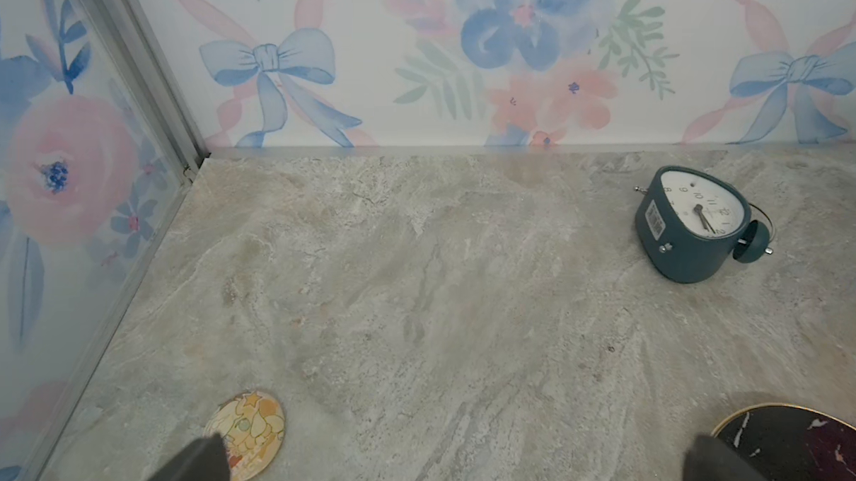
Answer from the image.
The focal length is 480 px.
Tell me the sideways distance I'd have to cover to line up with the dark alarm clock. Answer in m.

0.205 meters right

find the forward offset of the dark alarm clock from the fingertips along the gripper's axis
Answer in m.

0.281 meters

